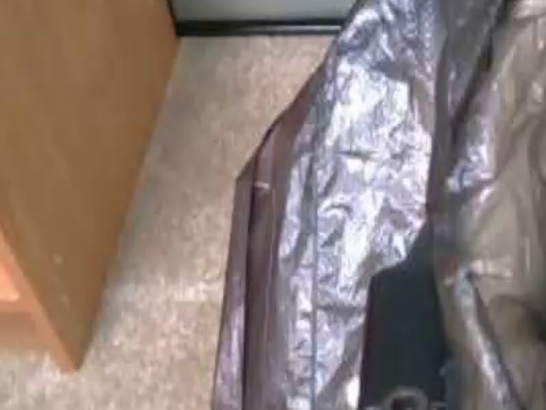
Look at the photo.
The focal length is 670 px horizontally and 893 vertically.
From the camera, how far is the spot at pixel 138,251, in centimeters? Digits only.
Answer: 63
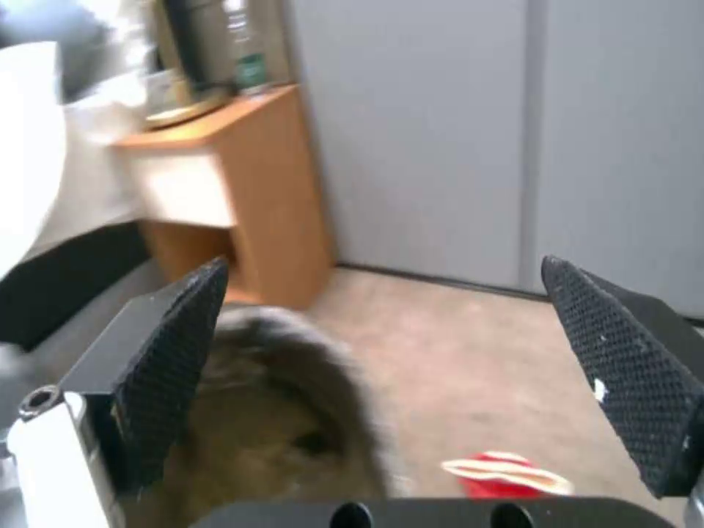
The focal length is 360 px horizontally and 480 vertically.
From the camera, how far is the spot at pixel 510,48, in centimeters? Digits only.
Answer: 69
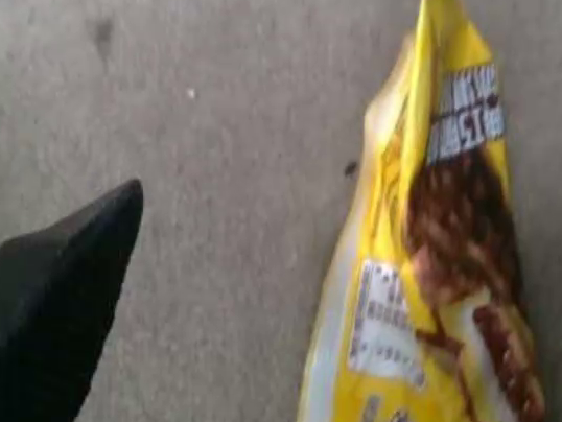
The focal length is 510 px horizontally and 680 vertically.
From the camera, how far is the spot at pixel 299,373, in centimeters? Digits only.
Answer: 20
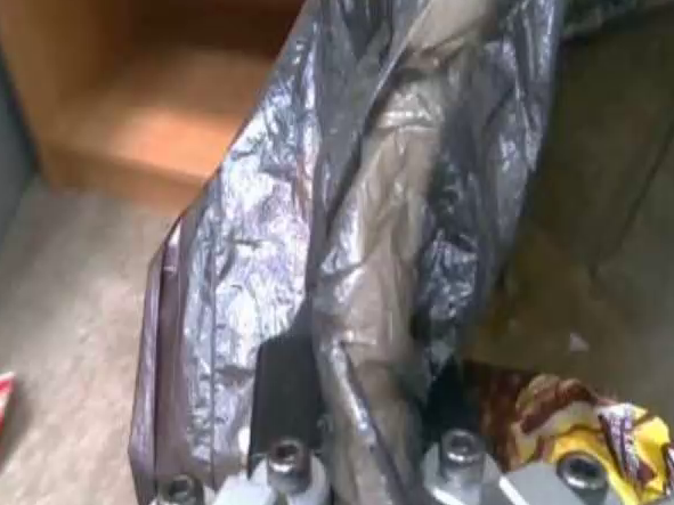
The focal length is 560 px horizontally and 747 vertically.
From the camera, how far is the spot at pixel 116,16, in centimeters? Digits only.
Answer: 77
